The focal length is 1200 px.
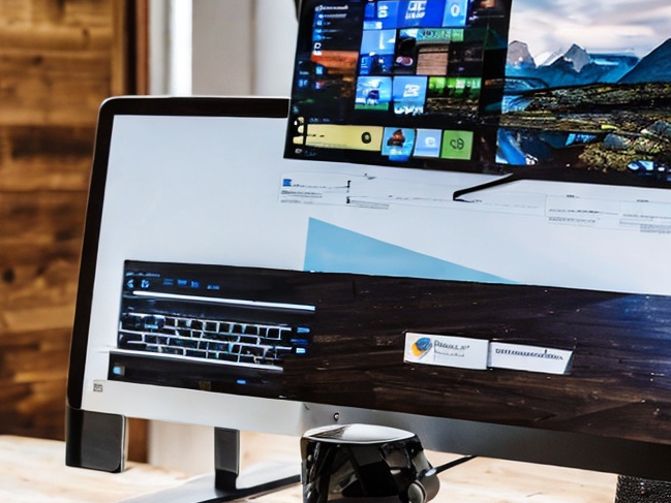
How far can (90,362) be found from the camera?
1267mm

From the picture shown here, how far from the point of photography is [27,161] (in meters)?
2.37

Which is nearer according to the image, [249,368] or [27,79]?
[249,368]

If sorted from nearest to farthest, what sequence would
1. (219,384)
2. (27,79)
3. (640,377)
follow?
(640,377), (219,384), (27,79)

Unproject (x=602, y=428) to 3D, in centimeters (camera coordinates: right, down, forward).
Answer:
(23, 15, 103)

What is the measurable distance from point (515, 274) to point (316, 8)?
1.08 ft

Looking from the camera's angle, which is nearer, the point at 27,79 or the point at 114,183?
the point at 114,183

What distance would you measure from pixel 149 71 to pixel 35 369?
65 cm

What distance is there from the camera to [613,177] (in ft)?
3.44

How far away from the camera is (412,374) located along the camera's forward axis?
111 centimetres

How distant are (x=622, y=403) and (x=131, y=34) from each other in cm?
171

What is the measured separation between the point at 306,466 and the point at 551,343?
259mm

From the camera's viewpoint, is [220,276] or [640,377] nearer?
[640,377]

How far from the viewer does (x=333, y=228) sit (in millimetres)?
1159

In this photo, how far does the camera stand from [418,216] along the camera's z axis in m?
1.12

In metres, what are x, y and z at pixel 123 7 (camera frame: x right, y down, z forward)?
(-0.44, -0.50, 2.47)

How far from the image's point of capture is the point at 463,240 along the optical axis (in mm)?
1103

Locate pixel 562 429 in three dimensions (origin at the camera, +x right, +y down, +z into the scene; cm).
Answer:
(20, 15, 104)

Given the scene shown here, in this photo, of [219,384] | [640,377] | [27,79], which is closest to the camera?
[640,377]

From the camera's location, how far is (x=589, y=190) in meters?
1.06

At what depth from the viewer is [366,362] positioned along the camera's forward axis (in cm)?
114

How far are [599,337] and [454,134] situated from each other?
0.74ft

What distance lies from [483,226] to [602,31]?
0.65 ft
